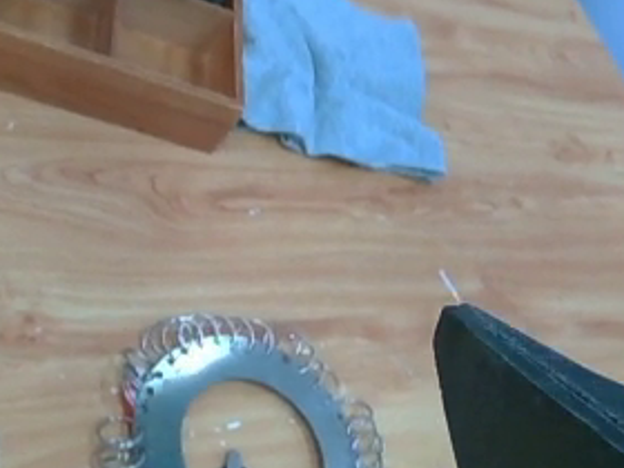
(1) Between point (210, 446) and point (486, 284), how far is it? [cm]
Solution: 27.5 cm
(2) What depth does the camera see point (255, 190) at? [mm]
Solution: 585 mm
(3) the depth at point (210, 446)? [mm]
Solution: 465 mm
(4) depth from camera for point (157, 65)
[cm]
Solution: 59.4 cm
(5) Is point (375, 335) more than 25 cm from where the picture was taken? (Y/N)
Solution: Y
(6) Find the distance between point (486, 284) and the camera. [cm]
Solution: 65.8 cm
